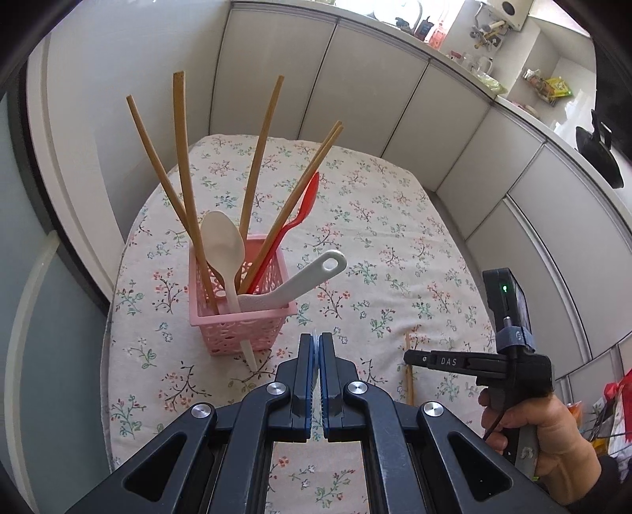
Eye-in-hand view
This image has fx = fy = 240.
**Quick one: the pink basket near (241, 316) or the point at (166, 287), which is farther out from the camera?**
the point at (166, 287)

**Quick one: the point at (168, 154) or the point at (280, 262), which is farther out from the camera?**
the point at (168, 154)

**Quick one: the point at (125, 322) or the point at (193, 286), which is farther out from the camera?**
the point at (125, 322)

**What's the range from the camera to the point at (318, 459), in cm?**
about 20.0 cm

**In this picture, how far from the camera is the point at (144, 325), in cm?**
about 21.5 cm

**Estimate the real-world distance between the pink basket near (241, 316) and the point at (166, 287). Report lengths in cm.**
about 15.6 cm

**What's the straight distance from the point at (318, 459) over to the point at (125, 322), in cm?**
about 25.3 cm

